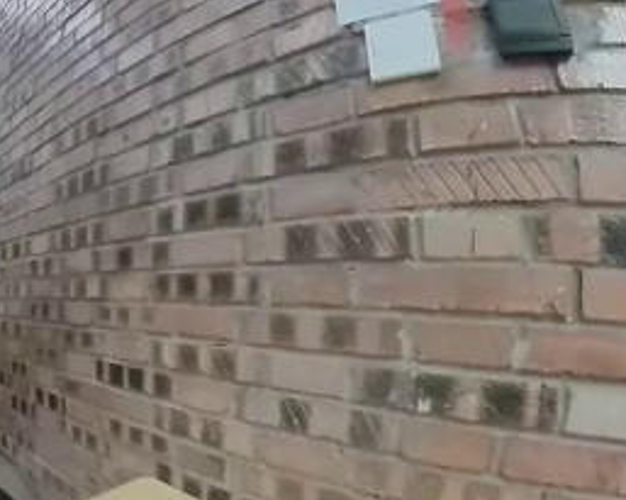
Let me know the depth of the point at (278, 140).
(a) 21.4 inches
(b) 13.3 inches
Answer:
a
Which one's further back, the point at (208, 135) or the point at (349, 201)?
(a) the point at (208, 135)
(b) the point at (349, 201)
Answer:
a
Depth of the point at (261, 120) minus depth of the point at (454, 176)?
(a) 4.2 inches
(b) 9.2 inches
(c) 20.1 inches
Answer:
a
Please report the distance between the lens and the point at (91, 489).
(a) 25.1 inches
(b) 5.1 inches
(c) 14.7 inches
(d) 8.6 inches
Answer:
a
Please tell me the depth of the point at (176, 364) as seen from the camera.
(a) 22.7 inches
(b) 38.5 inches
Answer:
a
Compute the norm of the vector from the point at (278, 140) to the point at (261, 120).
(a) 1.8 inches
(b) 1.0 inches
Answer:
a
